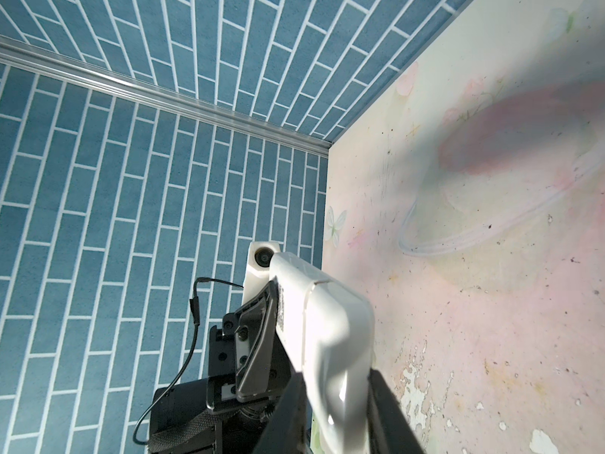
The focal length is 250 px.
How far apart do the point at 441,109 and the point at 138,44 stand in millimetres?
547

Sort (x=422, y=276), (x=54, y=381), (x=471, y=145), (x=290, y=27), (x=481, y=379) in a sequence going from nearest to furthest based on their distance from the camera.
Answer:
1. (x=481, y=379)
2. (x=471, y=145)
3. (x=422, y=276)
4. (x=290, y=27)
5. (x=54, y=381)

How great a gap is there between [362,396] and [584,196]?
0.793ft

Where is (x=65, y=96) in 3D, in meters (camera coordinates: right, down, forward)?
(-0.480, -0.249, 0.601)

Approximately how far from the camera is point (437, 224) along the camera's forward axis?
31.9cm

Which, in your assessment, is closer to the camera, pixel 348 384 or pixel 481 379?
pixel 348 384

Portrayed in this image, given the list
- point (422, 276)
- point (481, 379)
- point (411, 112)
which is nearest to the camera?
point (481, 379)

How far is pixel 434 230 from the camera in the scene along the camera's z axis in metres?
0.32

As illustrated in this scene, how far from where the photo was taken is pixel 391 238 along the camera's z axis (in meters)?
0.40

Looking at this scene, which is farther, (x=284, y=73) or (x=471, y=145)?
(x=284, y=73)

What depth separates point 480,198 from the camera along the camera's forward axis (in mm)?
267

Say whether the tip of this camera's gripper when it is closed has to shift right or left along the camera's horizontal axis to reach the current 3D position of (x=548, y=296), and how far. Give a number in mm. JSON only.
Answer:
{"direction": "right", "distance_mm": 201}

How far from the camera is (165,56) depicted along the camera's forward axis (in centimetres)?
54.2

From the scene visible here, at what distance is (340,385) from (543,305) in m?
0.23

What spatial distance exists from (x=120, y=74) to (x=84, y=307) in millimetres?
455

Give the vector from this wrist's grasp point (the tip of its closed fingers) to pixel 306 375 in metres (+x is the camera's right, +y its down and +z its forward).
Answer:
(-0.008, 0.008, 0.021)

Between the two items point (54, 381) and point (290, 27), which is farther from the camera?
point (54, 381)

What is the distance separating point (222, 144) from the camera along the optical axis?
686 millimetres

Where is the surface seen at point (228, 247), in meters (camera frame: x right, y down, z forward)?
(-0.175, 0.050, 0.650)

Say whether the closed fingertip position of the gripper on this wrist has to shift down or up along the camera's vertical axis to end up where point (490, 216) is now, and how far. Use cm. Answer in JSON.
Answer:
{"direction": "up", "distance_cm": 6.5}

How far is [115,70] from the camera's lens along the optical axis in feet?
1.98

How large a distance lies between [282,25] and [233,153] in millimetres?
321

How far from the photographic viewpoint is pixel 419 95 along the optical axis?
390mm

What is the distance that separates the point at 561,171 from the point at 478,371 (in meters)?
0.20

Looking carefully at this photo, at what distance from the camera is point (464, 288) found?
0.27m

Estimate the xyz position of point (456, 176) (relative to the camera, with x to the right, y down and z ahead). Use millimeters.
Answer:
(193, -59, 302)

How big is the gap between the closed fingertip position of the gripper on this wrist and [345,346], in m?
0.02
